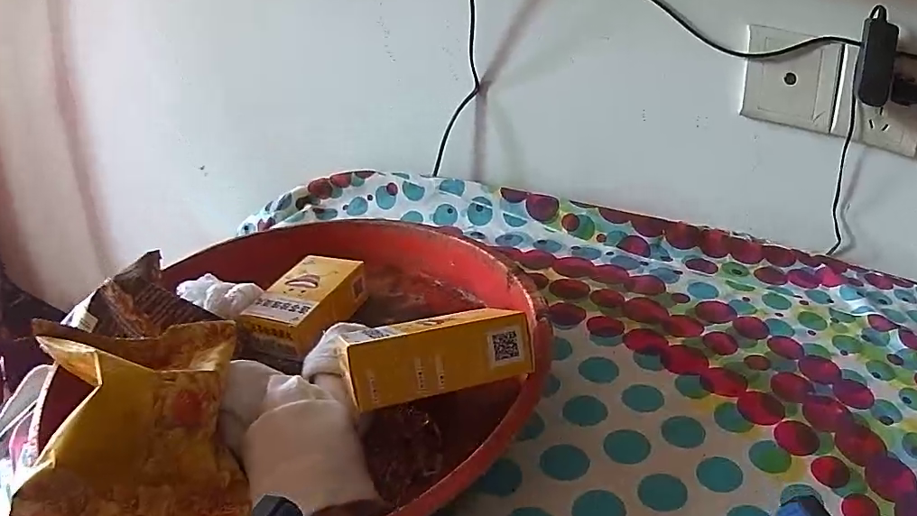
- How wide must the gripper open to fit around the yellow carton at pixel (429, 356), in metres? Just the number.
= 0.035
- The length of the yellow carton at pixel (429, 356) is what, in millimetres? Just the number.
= 89
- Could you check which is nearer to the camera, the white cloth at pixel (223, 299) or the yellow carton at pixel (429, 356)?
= yellow carton
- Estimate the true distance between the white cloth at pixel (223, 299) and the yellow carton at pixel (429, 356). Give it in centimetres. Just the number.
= 18.4
